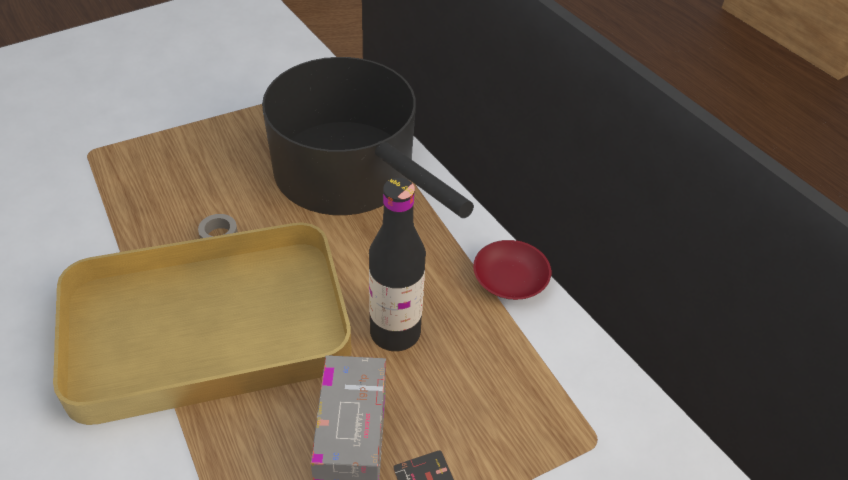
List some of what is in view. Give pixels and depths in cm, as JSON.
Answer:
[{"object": "bowl", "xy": [512, 269], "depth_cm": 99.8}, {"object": "pot", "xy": [345, 121], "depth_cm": 117.9}]

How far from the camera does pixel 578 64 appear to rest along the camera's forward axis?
114.7 centimetres

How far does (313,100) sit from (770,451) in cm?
82.1

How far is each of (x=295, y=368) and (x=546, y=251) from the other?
26.67 inches

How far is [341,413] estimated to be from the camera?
767 mm

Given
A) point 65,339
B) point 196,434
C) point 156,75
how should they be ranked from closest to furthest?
point 196,434
point 65,339
point 156,75

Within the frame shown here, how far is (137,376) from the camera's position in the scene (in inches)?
34.30

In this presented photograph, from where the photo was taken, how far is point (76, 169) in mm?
1096

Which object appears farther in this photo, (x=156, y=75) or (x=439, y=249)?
(x=156, y=75)

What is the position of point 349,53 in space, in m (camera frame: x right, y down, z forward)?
(-0.174, -0.435, 1.845)

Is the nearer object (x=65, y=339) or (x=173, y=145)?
(x=65, y=339)

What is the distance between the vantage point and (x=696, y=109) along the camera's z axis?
100.4 centimetres

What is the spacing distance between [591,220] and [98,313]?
74.3 centimetres

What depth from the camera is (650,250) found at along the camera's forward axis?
117.3 centimetres

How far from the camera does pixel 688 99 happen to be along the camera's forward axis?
1.018 metres

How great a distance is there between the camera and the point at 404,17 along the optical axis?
1523mm

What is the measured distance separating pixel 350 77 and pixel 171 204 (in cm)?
30.4

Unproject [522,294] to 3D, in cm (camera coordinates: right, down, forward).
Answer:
(12.1, 6.7, 96.9)
